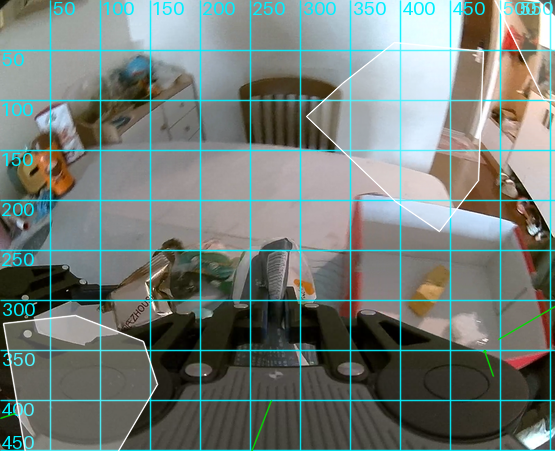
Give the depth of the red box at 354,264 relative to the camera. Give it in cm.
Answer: 28.2 cm
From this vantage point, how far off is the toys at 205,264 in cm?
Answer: 35.5 cm
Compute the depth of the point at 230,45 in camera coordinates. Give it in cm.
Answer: 99.1 cm
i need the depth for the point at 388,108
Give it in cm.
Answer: 107.4 cm
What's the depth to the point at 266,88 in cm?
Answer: 103.1 cm
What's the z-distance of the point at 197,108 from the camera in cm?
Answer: 125.4 cm
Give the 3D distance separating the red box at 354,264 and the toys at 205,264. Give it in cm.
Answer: 20.1 cm
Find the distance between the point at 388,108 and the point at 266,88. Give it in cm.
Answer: 59.0 cm
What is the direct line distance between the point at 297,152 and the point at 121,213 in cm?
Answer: 43.0 cm
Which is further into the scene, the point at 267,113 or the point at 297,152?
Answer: The point at 267,113
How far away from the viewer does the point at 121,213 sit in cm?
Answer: 49.5 cm
